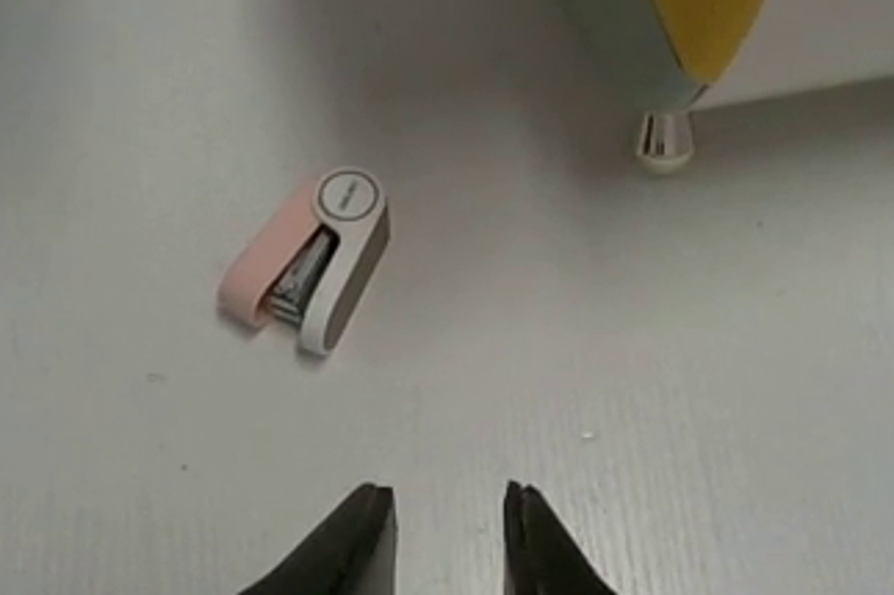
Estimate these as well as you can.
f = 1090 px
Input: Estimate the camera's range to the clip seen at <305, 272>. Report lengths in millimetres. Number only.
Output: 377
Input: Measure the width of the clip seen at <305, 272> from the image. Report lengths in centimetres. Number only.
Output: 4.0
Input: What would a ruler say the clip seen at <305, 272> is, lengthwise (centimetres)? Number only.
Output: 5.8
